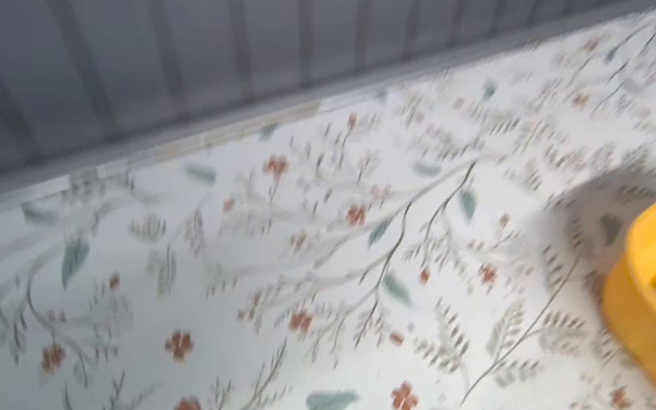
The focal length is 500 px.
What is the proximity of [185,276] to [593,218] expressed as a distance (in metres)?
0.315

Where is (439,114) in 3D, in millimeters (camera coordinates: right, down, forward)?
(104, -77, 450)

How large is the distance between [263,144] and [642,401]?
328 millimetres

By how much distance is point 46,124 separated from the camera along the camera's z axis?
41.1 centimetres

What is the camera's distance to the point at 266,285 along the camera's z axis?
1.146 ft

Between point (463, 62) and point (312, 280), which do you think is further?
point (463, 62)

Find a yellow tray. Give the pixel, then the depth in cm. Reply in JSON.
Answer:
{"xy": [637, 304], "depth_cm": 28.9}

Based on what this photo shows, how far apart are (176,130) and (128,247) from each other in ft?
0.364

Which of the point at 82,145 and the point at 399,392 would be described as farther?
the point at 82,145

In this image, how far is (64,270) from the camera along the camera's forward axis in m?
0.353

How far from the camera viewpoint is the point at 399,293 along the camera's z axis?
346mm

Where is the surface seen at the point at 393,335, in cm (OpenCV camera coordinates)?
(4.5, 8.1, 33.0)

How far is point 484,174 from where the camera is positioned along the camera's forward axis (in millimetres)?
410

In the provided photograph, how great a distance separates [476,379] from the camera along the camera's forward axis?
0.313m

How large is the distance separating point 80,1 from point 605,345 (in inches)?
16.33

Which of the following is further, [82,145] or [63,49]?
[82,145]

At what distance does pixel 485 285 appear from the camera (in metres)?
0.351

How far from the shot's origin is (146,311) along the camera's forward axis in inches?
13.32
